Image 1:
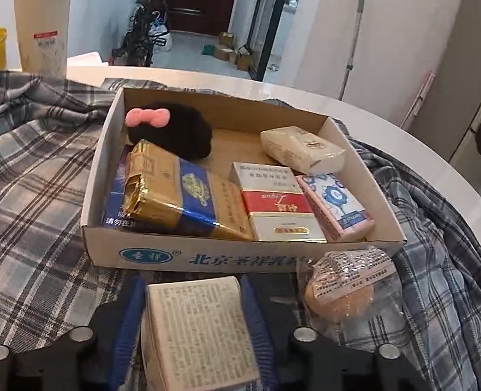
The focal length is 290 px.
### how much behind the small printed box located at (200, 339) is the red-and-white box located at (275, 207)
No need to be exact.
The red-and-white box located at (275, 207) sits 0.11 m further back.

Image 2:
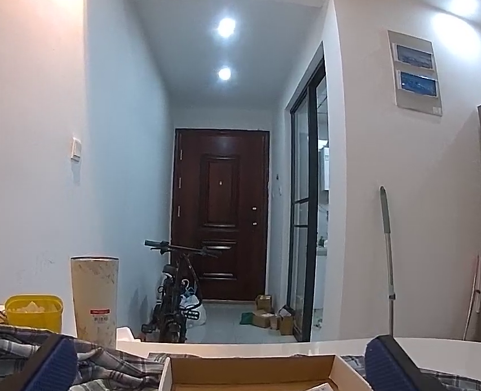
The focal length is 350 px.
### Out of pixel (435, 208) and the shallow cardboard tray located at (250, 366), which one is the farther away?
Pixel (435, 208) sits farther back.

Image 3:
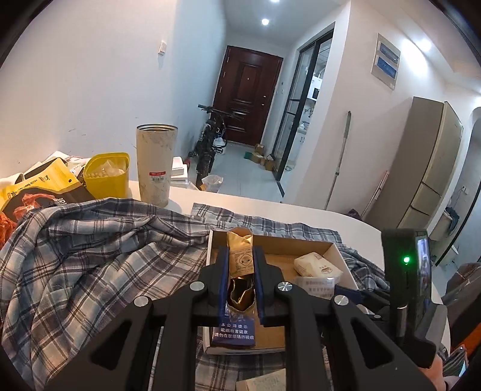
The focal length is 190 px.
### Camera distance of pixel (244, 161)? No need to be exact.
3.12 m, roughly.

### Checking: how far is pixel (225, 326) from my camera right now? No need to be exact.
It's 0.17 m away.

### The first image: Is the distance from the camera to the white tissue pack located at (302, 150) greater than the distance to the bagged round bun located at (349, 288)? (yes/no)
yes

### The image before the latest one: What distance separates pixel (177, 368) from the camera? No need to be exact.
0.41 m or so.

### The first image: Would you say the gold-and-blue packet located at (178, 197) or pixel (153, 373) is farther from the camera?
The gold-and-blue packet located at (178, 197), by depth.

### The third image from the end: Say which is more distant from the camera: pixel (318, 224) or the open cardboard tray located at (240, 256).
The more distant is pixel (318, 224).

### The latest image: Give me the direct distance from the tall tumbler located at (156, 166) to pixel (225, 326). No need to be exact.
Looks like 0.29 m.

